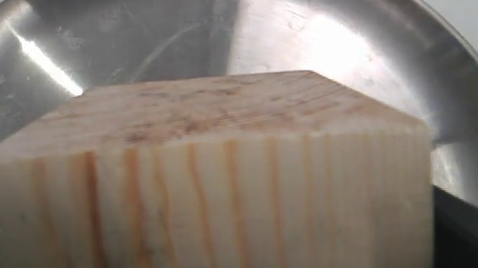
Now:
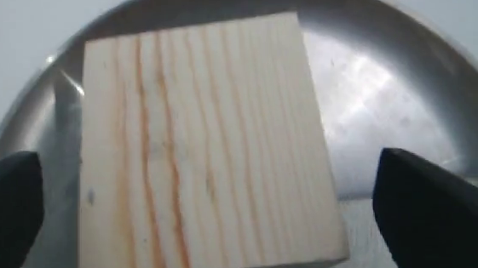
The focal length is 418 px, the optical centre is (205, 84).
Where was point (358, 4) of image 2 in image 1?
out of view
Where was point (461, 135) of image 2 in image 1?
[426, 96]
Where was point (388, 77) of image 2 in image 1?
[350, 37]
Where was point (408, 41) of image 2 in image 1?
out of view
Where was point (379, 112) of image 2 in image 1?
[341, 75]
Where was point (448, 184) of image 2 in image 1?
on the gripper
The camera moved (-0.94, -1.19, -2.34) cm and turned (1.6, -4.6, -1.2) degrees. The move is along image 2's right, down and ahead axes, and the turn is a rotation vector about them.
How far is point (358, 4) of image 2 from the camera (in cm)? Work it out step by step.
Same point in image 1: out of view, so can't triangulate
Depth ≈ 22.8 cm
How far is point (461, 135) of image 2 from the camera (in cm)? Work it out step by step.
Same point in image 1: (426, 96)
Lens distortion: small
With the camera's turn undone = (426, 96) rotated by (-1.6, 4.6, 1.2) degrees = (471, 114)
Shift in y = 114 - 135 = -21 px
Pixels from centre = 114 - 84 = 30 px
Depth = (focal length * move down - pixels from centre * move ahead) / shift = (418 * (-1.19) - 30 * (-2.34)) / (-21) = (-497.42 - (-70.2)) / (-21) = -427.22 / (-21) = 20.3 cm
